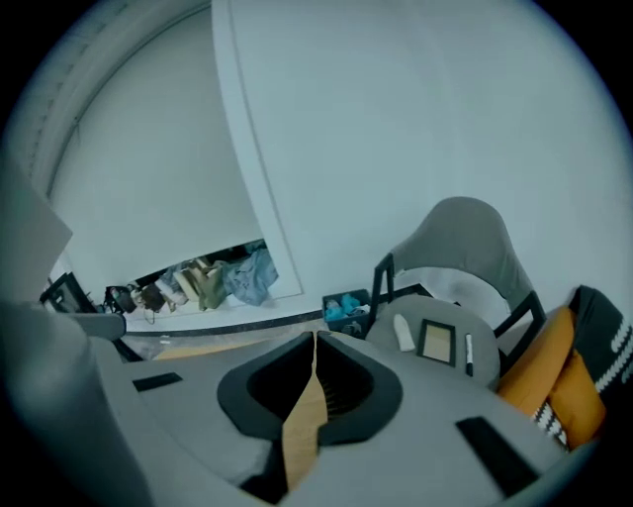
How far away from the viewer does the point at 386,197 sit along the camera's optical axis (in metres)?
0.732

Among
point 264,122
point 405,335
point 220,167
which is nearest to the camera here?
point 405,335

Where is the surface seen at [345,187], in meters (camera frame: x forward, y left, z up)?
(0.699, -0.144, 0.338)

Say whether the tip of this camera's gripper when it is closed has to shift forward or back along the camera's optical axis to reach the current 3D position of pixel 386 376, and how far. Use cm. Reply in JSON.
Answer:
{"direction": "back", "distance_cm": 5.4}

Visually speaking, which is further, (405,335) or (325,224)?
(325,224)

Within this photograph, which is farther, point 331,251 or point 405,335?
point 331,251

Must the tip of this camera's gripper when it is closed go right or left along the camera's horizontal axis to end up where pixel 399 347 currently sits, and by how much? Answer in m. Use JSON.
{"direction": "right", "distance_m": 0.242}

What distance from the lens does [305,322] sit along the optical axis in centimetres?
104.1

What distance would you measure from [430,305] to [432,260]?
0.592 feet

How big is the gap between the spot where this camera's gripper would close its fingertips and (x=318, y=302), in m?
0.919

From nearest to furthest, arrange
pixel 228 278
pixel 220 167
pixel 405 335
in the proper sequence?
1. pixel 405 335
2. pixel 220 167
3. pixel 228 278

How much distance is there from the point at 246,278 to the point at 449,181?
141.7 cm

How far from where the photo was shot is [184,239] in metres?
0.873

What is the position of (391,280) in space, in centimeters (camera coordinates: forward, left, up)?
(55.6, -29.5, -9.8)

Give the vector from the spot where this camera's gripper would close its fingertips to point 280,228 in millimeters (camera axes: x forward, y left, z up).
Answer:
(643, 177, 195)

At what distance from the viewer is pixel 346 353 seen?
76 millimetres

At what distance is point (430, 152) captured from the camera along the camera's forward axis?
62.4cm

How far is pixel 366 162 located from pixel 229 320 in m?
1.332

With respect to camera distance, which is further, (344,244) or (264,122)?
(344,244)

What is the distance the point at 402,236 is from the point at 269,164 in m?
0.825

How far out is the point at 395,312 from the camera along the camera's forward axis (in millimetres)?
475

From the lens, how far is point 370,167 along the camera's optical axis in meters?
0.663

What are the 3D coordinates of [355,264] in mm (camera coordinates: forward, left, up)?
(890, -236, -54)

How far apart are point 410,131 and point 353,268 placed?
84.8 cm

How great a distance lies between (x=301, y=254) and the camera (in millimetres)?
829

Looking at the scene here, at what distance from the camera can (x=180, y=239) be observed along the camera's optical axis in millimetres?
867

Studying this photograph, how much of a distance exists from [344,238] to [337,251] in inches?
3.28
